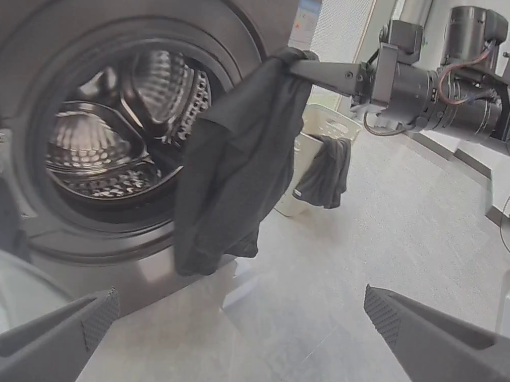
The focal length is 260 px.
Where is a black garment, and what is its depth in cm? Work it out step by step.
Position in the image: (322, 186)
Edges: (314, 205), (339, 138)
Size in the image = √((339 - 314)² + (205 - 138)²) = 72 px
Physical size ≈ 24.0 cm
Distance = focal length · physical size / size in the image = 260 · 24.0 / 72 = 86.7 cm
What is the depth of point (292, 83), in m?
0.25
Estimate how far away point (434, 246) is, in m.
1.01
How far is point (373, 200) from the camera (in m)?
1.23
